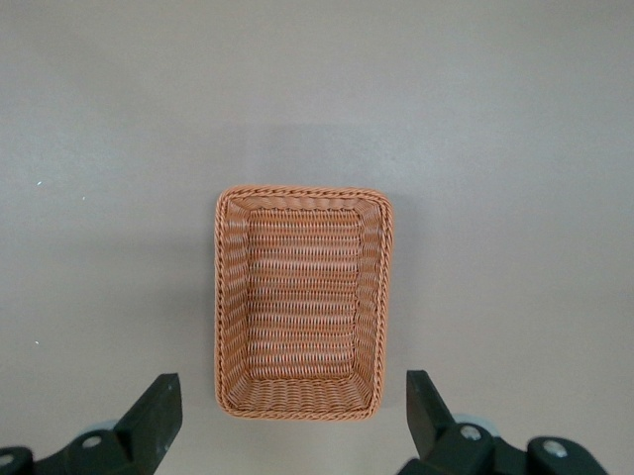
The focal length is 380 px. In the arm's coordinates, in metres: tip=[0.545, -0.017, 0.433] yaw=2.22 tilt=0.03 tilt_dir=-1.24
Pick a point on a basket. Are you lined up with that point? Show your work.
Basket: at (302, 252)
Where the gripper would land: (316, 248)
Offset right in the image: about -0.021 m
Offset up in the image: about -0.006 m
Image right, in the arm's axes = (cos(yaw), sin(yaw)) = (cos(2.22), sin(2.22)) = (-0.605, 0.797)
Image up, in the arm's axes = (-sin(yaw), cos(yaw)) = (-0.797, -0.605)
Move = offset right * image right + offset up * image up = -0.021 * (-0.605, 0.797) + (-0.006) * (-0.797, -0.605) = (0.017, -0.013) m
Target = tip + move = (0.545, -0.017) + (0.017, -0.013) = (0.562, -0.030) m
Distance to move = sqrt(0.017^2 + (-0.013)^2) = 0.021 m
Lined up (within 0.02 m)? 0.021 >= 0.02, so no
